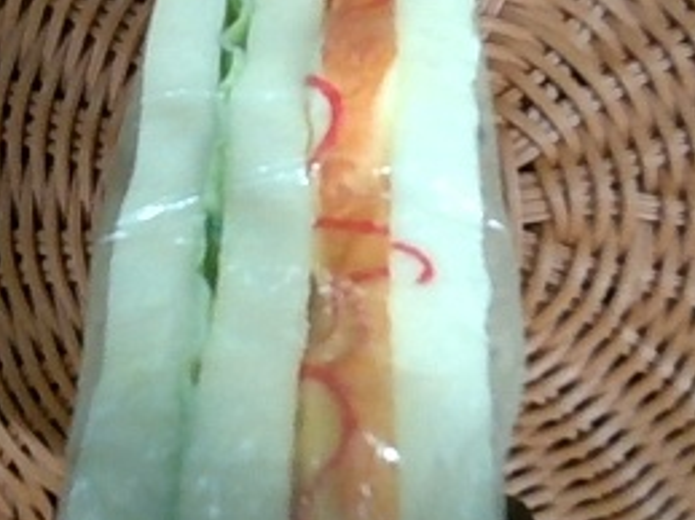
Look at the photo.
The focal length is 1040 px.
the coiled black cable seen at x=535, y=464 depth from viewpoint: not in frame
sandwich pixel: x=285, y=411
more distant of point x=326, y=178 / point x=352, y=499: point x=326, y=178
